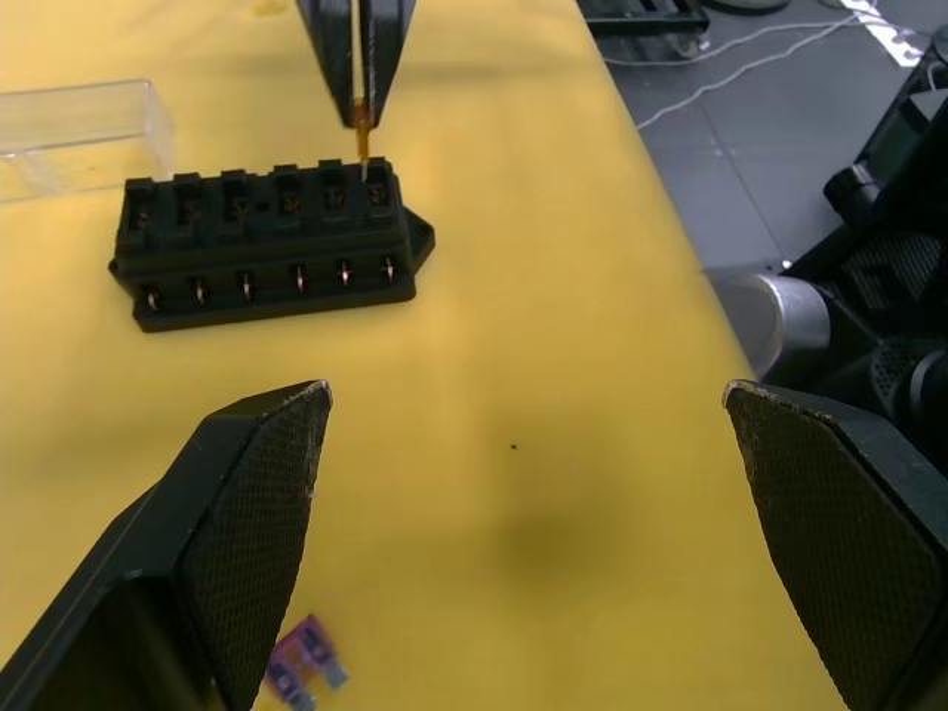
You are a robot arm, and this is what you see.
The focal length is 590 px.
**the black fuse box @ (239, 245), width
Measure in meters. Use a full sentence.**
The estimated width of the black fuse box @ (239, 245) is 0.047 m.

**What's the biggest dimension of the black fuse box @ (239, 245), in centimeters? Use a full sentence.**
In the real world, the longest dimension of the black fuse box @ (239, 245) is about 10.0 cm.

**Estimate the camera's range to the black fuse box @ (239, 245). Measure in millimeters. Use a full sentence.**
From the viewpoint of this photo, the black fuse box @ (239, 245) is 179 mm away.

